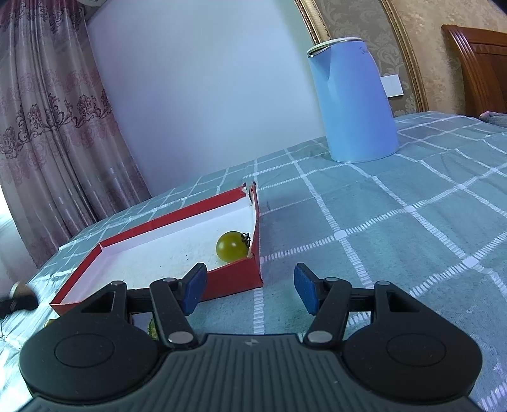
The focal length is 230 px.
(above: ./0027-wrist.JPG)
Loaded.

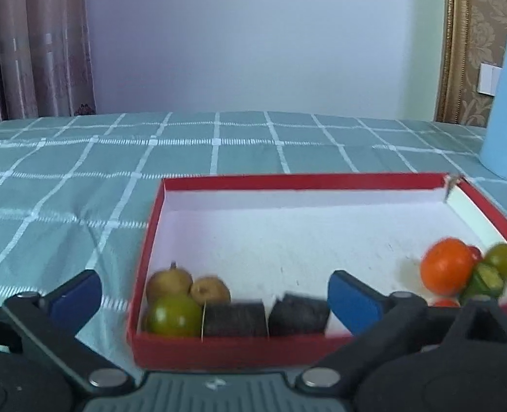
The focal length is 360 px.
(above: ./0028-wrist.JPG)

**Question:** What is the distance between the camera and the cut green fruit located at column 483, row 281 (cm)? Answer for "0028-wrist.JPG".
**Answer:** ~21.8 cm.

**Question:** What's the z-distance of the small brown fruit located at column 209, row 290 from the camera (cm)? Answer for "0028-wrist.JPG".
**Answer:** ~21.2 cm.

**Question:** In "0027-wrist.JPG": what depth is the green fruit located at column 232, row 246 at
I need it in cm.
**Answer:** ~23.2 cm.

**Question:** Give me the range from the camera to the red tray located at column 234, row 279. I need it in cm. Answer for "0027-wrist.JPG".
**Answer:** ~19.7 cm.

